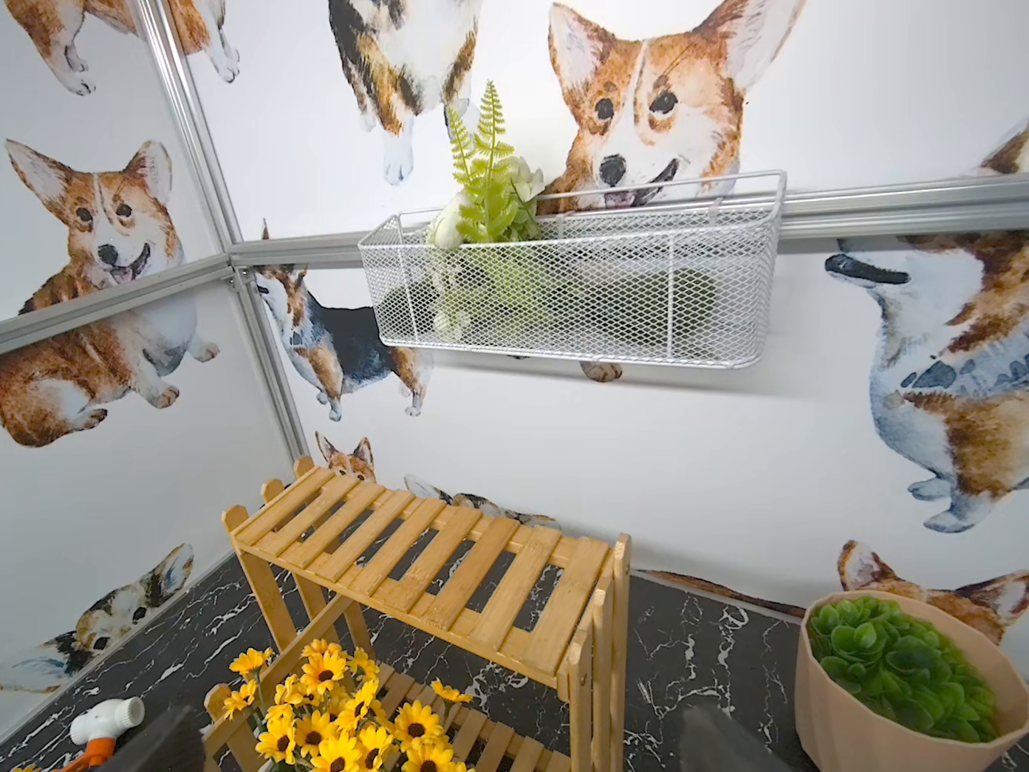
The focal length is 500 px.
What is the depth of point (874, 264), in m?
0.426
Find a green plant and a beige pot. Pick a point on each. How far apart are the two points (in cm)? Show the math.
Green plant: at (880, 651), depth ≈ 39.9 cm
Beige pot: at (904, 770), depth ≈ 37.1 cm
Difference across the image ≈ 7.3 cm
Depth difference = 39.9 - 37.1 = 2.8 cm
Distance = √(difference across the image² + depth difference²) = √(7.3² + 2.8²) = 7.8 cm
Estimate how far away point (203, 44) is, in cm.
69.6
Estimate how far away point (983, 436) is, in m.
0.440
